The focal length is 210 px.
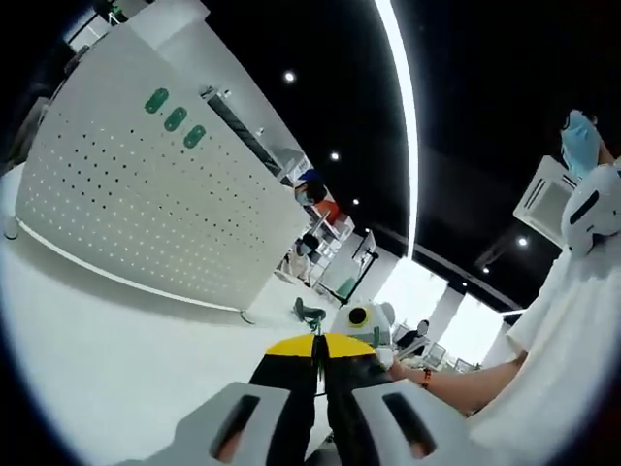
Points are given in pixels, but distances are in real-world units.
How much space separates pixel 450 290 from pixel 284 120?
5.966 metres

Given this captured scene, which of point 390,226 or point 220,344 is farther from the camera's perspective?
point 390,226

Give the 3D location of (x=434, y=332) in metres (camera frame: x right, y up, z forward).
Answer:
(3.288, -2.608, 4.550)

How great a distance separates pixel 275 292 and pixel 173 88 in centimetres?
104.0

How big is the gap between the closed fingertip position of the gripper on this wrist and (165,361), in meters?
0.281

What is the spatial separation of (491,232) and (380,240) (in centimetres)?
343.0

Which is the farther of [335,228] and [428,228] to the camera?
[335,228]

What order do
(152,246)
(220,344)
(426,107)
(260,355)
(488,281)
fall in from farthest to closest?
(488,281) > (426,107) > (260,355) > (220,344) > (152,246)

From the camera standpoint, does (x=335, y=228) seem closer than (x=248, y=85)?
No

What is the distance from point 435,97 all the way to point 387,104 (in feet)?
2.136

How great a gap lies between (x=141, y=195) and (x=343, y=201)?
5.163 meters

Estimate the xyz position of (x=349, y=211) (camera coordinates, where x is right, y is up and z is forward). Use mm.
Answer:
(945, 738, 5543)

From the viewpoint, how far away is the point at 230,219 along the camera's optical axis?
424mm

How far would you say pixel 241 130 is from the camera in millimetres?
2215

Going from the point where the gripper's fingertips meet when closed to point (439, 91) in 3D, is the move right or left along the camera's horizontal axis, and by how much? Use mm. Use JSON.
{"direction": "right", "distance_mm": 1300}

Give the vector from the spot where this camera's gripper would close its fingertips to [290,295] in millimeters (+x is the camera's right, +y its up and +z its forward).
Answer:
(-154, -314, 1139)

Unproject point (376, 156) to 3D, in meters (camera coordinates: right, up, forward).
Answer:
(1.017, 1.341, 3.096)

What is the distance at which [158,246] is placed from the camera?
31.3 cm

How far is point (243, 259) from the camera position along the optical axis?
0.506 m

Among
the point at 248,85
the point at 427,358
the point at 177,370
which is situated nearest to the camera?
the point at 177,370

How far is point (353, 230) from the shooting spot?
600.2 cm

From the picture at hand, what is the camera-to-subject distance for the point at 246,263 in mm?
523

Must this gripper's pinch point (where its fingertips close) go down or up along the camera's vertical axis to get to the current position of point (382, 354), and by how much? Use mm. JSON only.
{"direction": "down", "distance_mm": 55}

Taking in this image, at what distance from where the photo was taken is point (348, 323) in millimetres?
238

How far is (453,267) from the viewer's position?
4531 millimetres

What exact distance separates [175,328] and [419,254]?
5886 millimetres

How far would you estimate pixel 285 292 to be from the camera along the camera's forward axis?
1252mm
